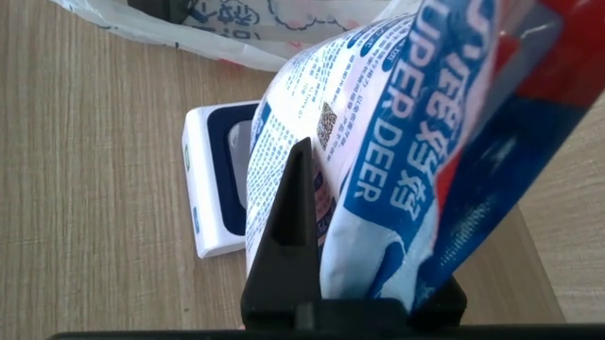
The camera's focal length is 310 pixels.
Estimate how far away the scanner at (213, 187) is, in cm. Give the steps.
Actual size ≈ 10.0 cm
Opposite edges: (207, 257), (221, 105)
Apparent size = √((221 - 207)² + (257 - 105)²) = 153 px
Depth = focal length · actual size / apparent size = 310 · 10.0 / 153 = 20.3 cm
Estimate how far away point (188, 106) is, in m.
0.27
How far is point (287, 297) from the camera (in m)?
0.07
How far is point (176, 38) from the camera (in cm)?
23.8
